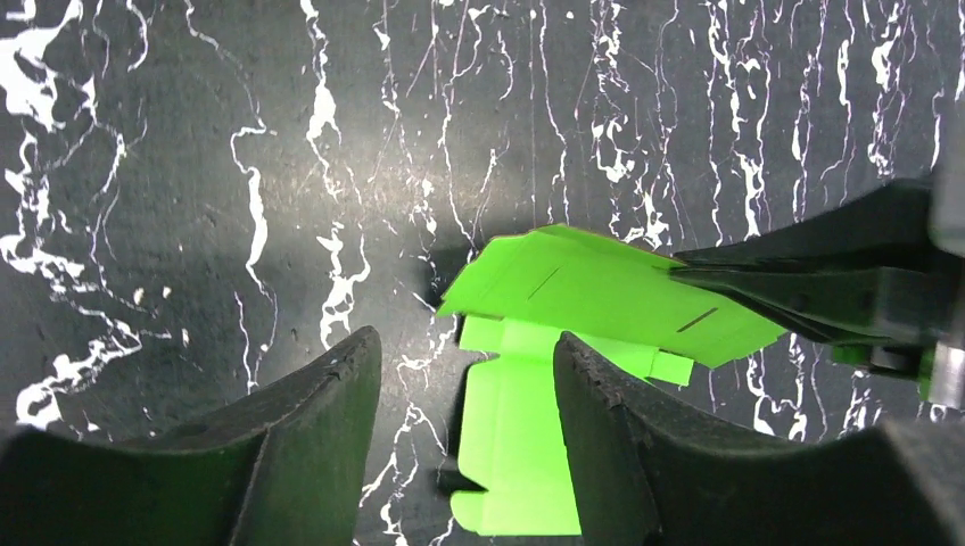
- I need to line up with the green sheet seen at <558, 279>. How far sideways? Measure in millimeters.
- 48 mm right
- Distance the end effector must still advance to draw even with the green sheet seen at <558, 279>? Measure in millimeters.
- around 88 mm
